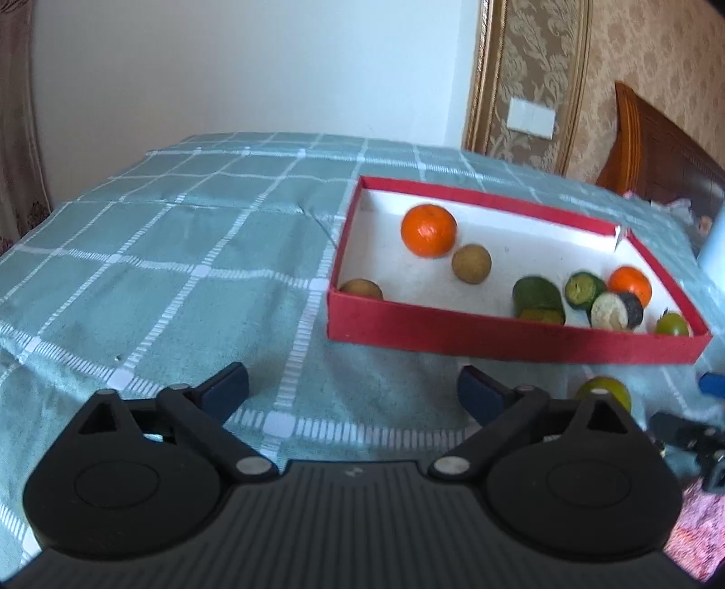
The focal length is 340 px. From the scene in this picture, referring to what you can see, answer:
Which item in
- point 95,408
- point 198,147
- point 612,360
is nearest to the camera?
point 95,408

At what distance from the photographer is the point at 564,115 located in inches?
30.66

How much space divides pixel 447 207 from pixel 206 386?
276mm

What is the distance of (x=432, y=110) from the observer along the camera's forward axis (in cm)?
81.7

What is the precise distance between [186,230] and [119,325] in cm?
12.3

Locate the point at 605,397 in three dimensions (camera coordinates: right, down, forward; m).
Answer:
(0.079, 0.035, 0.080)

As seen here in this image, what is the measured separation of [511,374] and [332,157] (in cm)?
41.0

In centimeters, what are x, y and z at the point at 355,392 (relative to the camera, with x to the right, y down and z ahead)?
(0.1, 5.1, 15.7)

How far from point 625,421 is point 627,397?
8.5cm

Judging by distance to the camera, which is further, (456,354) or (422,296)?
(422,296)

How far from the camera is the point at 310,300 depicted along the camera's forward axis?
0.212 metres

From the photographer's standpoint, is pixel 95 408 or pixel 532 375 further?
pixel 532 375

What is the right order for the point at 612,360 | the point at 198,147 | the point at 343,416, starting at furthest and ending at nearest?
the point at 198,147 → the point at 612,360 → the point at 343,416

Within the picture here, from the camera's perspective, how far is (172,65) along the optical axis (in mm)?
622

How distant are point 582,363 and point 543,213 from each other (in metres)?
0.192

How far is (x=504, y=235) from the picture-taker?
306 millimetres

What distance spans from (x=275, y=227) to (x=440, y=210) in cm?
13.9

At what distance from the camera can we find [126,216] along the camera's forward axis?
28.9 cm

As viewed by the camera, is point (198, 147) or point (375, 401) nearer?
point (375, 401)

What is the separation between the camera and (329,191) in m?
0.363

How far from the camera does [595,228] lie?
1.010ft

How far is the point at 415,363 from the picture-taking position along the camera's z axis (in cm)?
17.5

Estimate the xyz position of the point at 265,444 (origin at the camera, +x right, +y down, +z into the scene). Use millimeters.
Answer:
(-38, 67, 129)
